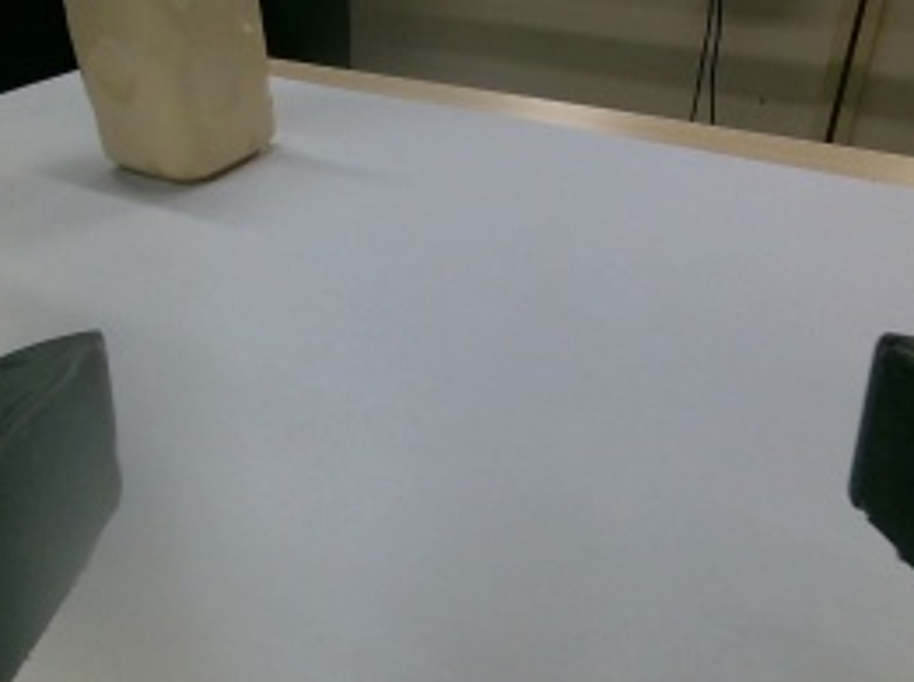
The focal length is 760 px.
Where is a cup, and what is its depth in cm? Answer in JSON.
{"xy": [162, 1], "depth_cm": 36.3}
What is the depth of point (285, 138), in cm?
47.4
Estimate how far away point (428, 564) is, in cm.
20.0
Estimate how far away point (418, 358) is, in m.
0.276
